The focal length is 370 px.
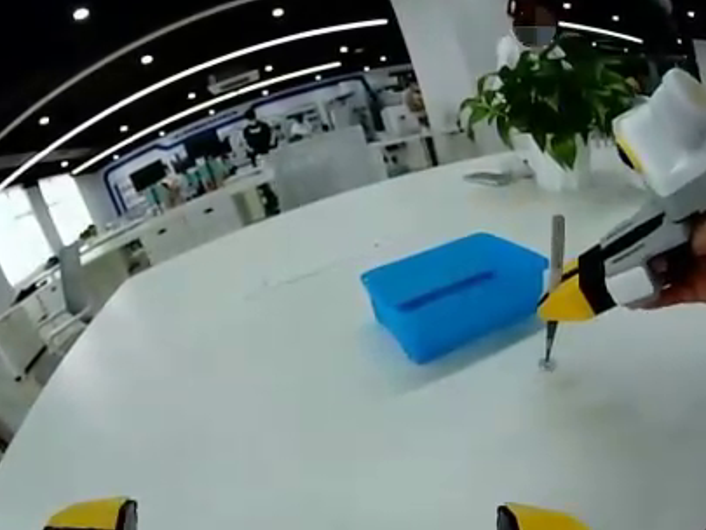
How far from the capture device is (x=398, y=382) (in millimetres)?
310

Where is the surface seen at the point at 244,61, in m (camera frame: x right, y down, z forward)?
(-1.461, -3.026, 4.627)

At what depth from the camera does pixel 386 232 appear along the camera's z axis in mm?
690

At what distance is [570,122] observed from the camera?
593 mm

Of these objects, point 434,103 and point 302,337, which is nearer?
point 302,337

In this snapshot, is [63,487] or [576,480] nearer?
[576,480]

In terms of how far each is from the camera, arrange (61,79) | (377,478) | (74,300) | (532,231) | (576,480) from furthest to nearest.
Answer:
(61,79), (74,300), (532,231), (377,478), (576,480)

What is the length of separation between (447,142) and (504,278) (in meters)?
3.316

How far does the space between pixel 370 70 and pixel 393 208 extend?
208.69 inches

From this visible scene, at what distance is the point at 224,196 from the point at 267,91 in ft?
10.271

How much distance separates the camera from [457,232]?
0.602 m

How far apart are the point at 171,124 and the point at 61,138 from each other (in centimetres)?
167.5

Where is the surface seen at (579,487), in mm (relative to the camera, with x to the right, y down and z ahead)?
(147, 129, 167)

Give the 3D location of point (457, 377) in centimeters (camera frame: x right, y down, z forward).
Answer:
(9.1, 9.3, 29.5)

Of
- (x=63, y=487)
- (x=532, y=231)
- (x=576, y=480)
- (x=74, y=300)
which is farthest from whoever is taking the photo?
(x=74, y=300)

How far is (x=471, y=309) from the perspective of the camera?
319 millimetres

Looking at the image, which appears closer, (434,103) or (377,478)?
(377,478)

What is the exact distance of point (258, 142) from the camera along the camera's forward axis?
4847 millimetres

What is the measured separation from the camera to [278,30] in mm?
4046

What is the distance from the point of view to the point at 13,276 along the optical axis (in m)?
3.172

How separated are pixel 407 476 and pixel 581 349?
0.194m

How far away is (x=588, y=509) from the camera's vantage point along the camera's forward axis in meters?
0.150

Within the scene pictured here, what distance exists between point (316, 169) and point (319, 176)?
39 mm
